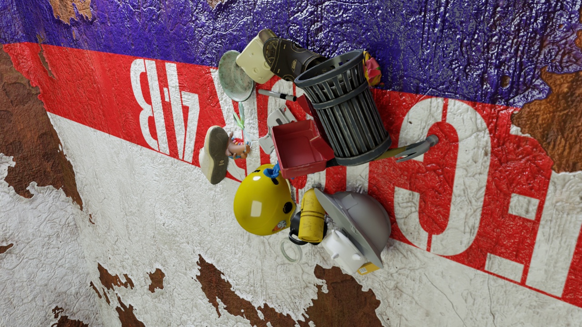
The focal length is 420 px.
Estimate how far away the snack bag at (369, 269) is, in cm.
120.7
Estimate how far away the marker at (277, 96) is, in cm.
122.8
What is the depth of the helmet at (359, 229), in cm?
110.5
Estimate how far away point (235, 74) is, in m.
1.269
